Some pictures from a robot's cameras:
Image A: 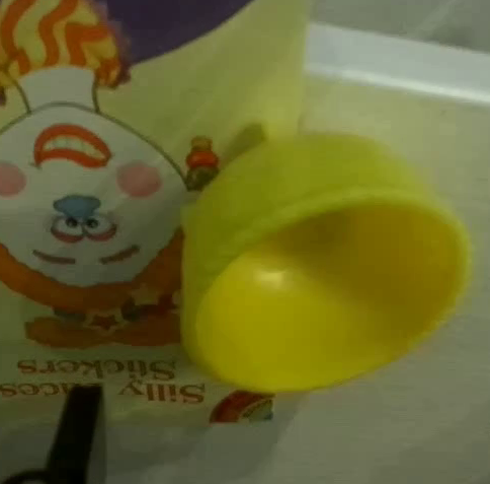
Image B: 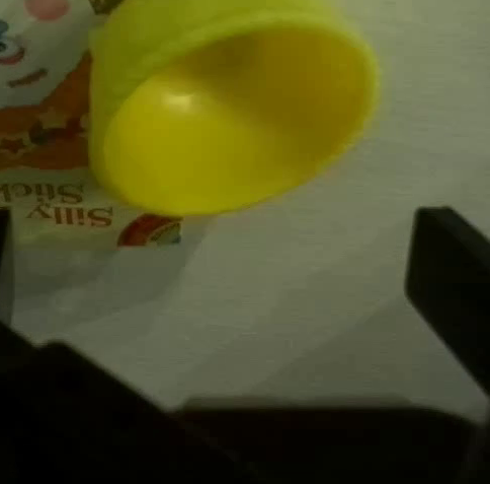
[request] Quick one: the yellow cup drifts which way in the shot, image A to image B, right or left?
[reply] Left
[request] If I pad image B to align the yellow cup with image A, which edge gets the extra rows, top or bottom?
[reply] Top
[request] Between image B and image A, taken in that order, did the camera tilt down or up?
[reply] Up
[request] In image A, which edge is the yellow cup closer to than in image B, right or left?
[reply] Right
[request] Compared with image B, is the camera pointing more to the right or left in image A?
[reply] Left
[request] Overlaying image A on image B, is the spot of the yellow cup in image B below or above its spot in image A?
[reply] Above
